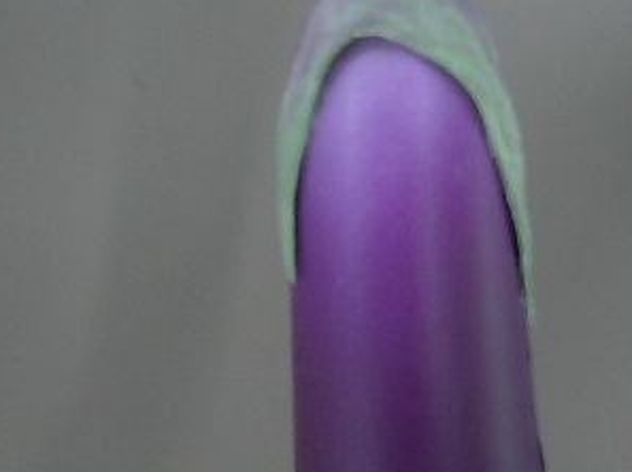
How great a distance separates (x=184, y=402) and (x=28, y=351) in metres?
0.060

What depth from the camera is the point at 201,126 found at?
1.205ft

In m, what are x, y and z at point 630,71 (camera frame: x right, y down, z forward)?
(0.114, -0.060, 0.354)

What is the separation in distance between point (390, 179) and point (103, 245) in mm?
267

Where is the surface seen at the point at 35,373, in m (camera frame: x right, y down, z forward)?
(-0.101, 0.050, 0.362)

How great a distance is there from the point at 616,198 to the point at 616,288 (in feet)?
0.105

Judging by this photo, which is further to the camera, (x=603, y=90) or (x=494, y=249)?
(x=603, y=90)

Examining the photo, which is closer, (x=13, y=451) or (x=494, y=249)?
(x=494, y=249)

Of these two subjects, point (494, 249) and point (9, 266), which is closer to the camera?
point (494, 249)

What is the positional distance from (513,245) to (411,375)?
0.025 meters

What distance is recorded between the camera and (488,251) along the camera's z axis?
0.372 ft

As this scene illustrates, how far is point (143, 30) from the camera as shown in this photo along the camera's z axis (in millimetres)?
374

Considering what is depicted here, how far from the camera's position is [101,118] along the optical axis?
37.1cm

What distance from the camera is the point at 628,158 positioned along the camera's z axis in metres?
0.350

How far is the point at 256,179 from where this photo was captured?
1.190 feet

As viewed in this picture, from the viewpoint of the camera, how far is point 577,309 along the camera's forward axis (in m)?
0.346

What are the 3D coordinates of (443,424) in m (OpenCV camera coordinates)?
(0.014, 0.020, 0.104)

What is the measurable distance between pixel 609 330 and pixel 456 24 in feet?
0.786

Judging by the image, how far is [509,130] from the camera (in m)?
0.127

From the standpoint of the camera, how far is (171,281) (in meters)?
0.361

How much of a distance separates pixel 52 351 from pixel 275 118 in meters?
0.118
